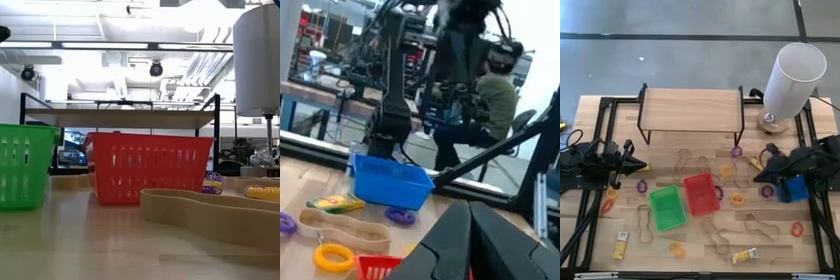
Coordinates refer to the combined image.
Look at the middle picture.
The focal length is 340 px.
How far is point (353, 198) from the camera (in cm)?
59.6
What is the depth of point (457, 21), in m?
0.464
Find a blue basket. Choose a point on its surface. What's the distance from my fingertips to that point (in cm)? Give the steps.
Where the fingertips would meet: at (467, 221), depth ≈ 11.0 cm
Blue basket: at (392, 181), depth ≈ 61.5 cm
Forward = object depth − fingertip depth = 61.5 − 11.0 = 50.5 cm
Right of the fingertips ≈ -8.9 cm
Down from the fingertips ≈ 1.5 cm
Total distance = √(forward² + right² + down²) = √(50.5² + (-8.9)² + 1.5²) = 51.3 cm
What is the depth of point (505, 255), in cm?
7.0
